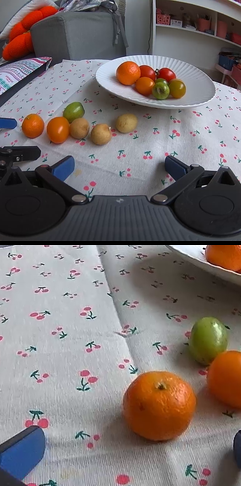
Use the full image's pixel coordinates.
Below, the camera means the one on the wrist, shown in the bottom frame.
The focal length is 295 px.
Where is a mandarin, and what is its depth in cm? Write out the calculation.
Location: (159, 406)
Edges: (126, 390), (190, 422)
Size in pixels = √((190 − 126)² + (422 − 390)²) = 72 px
Physical size ≈ 3.6 cm
Depth = focal length × physical size ÷ size in pixels = 295 × 3.6 ÷ 72 = 14.8 cm
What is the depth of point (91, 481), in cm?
13.4
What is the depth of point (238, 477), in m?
0.136
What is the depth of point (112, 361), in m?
0.198
